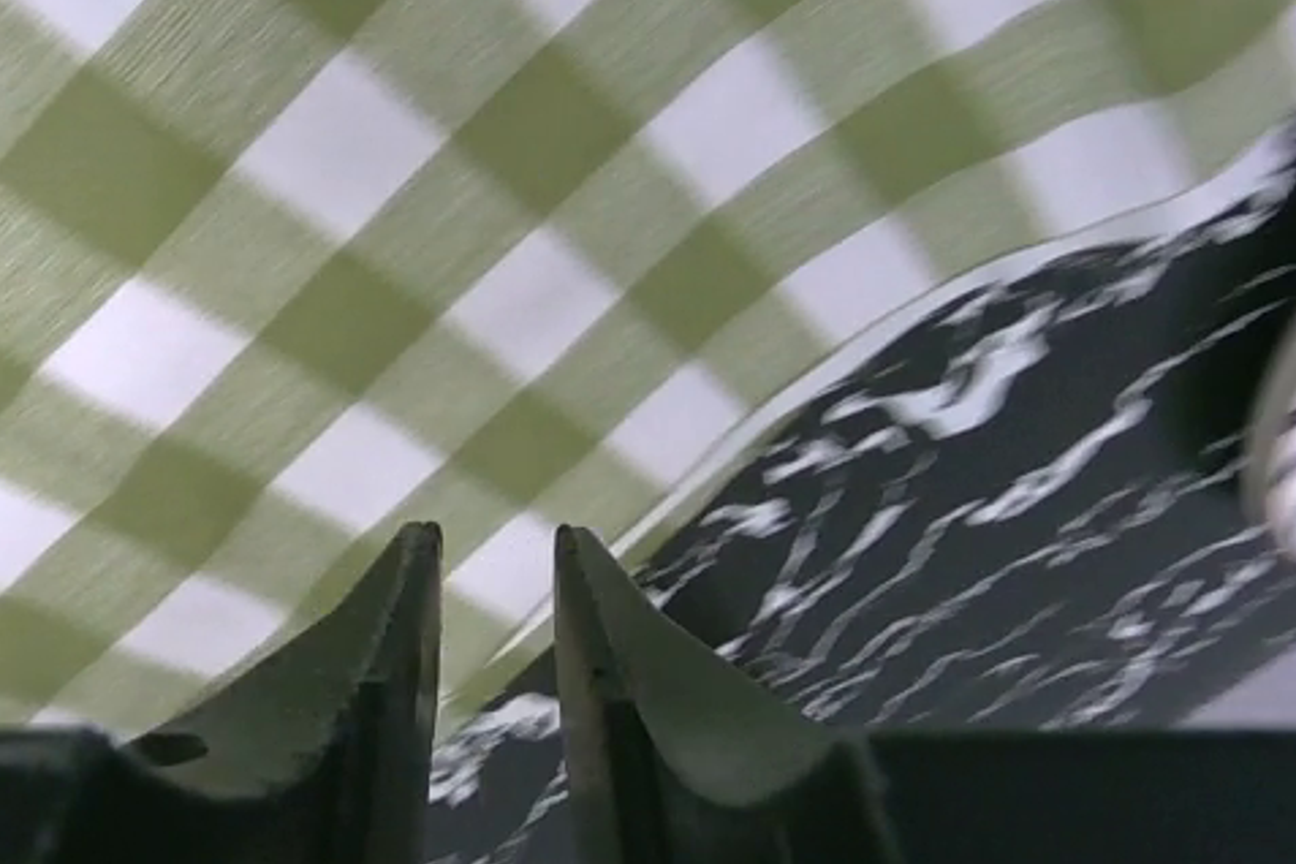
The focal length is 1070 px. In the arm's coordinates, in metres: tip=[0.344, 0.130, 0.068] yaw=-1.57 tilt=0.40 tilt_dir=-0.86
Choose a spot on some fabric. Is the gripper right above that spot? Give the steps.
Fabric: at (188, 167)
Where the gripper would land: (395, 333)
Offset right in the image ≈ -0.031 m
Offset up in the image ≈ 0.038 m
Image right, in the arm's axes = (cos(yaw), sin(yaw)) = (cos(-1.57), sin(-1.57)) = (0.001, -1.000)
Image up, in the arm's axes = (-sin(yaw), cos(yaw)) = (1.000, 0.001)
Move = offset right * image right + offset up * image up = -0.031 * (0.001, -1.000) + 0.038 * (1.000, 0.001) = (0.038, 0.031) m
Target = tip + move = (0.344, 0.130) + (0.038, 0.031) = (0.382, 0.161) m
Distance to move = sqrt(0.038^2 + 0.031^2) = 0.049 m
Lined up (within 0.02 m)? 0.049 >= 0.02, so no
